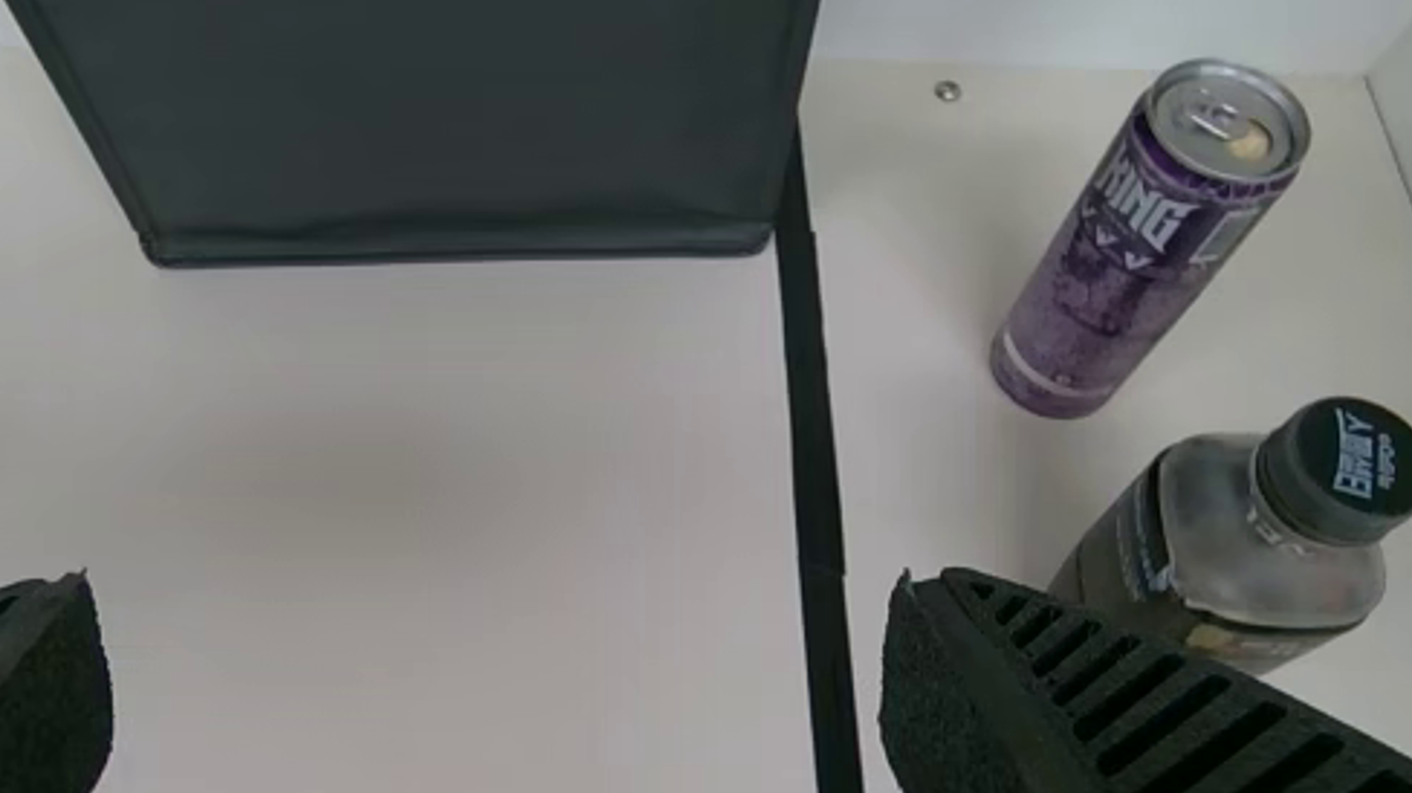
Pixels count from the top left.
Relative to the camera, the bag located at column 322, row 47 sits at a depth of 0.415 m.
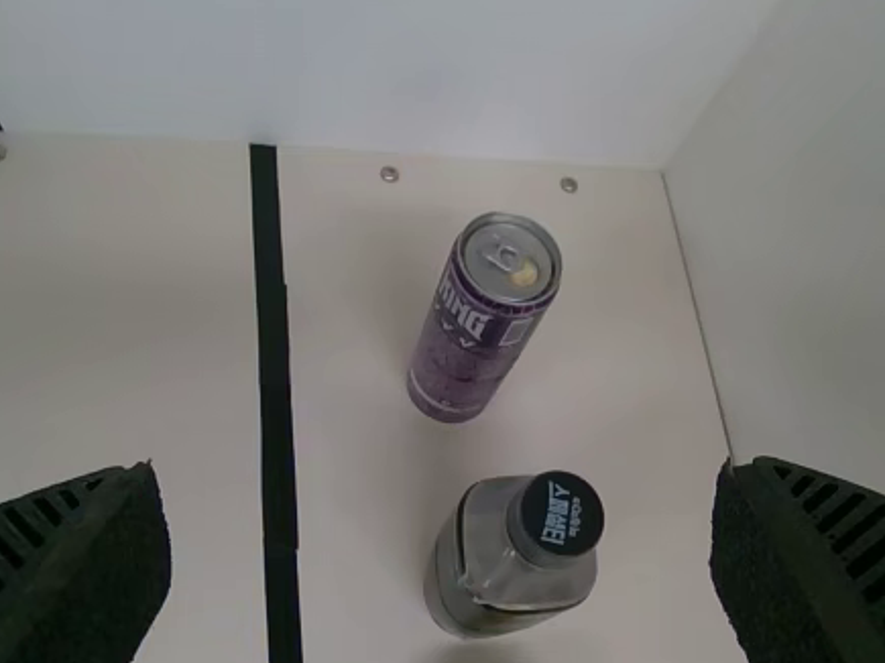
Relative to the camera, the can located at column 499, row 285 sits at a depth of 0.394 m.
